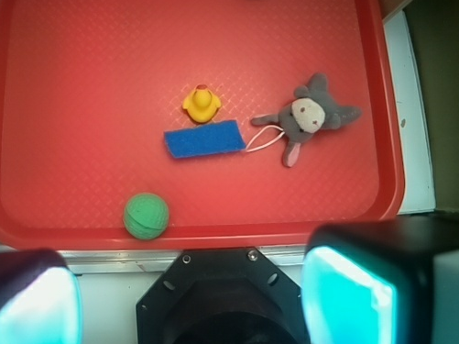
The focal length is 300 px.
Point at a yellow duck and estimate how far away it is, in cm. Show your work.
Pixel: (201, 105)
Endpoints: (190, 93), (213, 116)
Span in pixels = √((213 − 190)² + (116 − 93)²) = 33 px
Physical span ≈ 3.1 cm
Distance = focal length × physical span ÷ span in pixels = 300 × 3.1 ÷ 33 = 28.2 cm
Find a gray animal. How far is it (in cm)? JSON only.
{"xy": [307, 117], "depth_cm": 26.7}
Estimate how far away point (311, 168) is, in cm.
30.0
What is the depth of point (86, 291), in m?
0.29
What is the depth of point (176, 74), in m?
0.31
